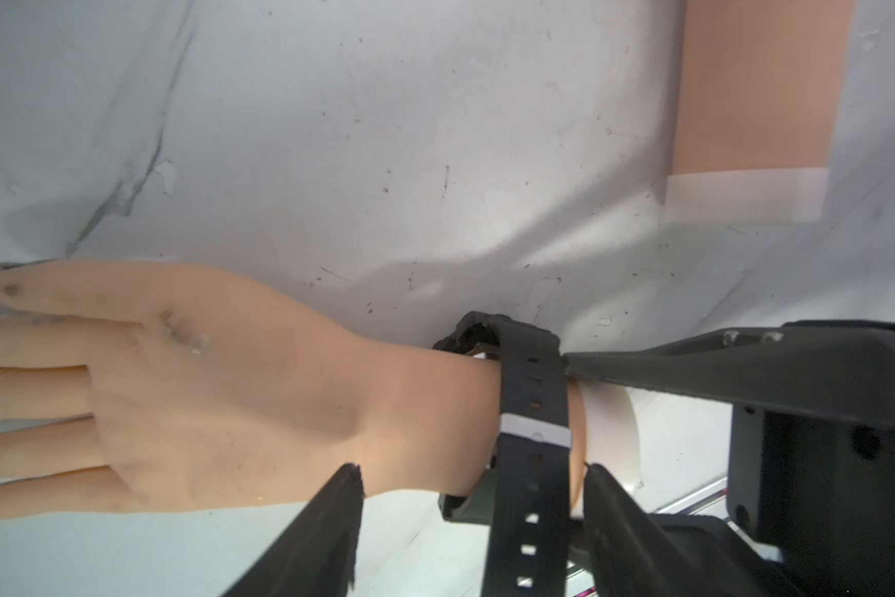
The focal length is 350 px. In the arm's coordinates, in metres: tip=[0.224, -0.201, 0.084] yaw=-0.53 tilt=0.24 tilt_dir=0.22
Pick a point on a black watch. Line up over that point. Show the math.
Black watch: at (520, 497)
Where the gripper would land: (477, 484)
Offset right in the image ≈ 0.010 m
Offset up in the image ≈ 0.000 m
Image right, in the arm's axes = (cos(yaw), sin(yaw)) = (cos(-0.53), sin(-0.53)) = (0.863, -0.506)
Image up, in the arm's axes = (-sin(yaw), cos(yaw)) = (0.506, 0.863)
Move = offset right × image right + offset up × image up = 0.010 × (0.863, -0.506) + 0.000 × (0.506, 0.863) = (0.009, -0.005) m
New position = tip + move = (0.224, -0.201) + (0.009, -0.005) = (0.233, -0.206) m
Length of the move = √(0.009² + (-0.005)²) = 0.010 m
Lined up already (within 0.02 m)? 0.010 < 0.02, so yes
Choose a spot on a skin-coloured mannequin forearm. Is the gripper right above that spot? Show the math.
Skin-coloured mannequin forearm: at (226, 392)
Where the gripper would land: (477, 484)
Offset right in the image ≈ -0.070 m
Offset up in the image ≈ 0.019 m
Image right, in the arm's axes = (cos(yaw), sin(yaw)) = (cos(-0.53), sin(-0.53)) = (0.863, -0.506)
Image up, in the arm's axes = (-sin(yaw), cos(yaw)) = (0.506, 0.863)
Move = offset right × image right + offset up × image up = -0.070 × (0.863, -0.506) + 0.019 × (0.506, 0.863) = (-0.051, 0.052) m
New position = tip + move = (0.224, -0.201) + (-0.051, 0.052) = (0.173, -0.149) m
Length of the move = √((-0.051)² + 0.052²) = 0.073 m
Lined up (within 0.02 m)? 0.073 ≥ 0.02, so no
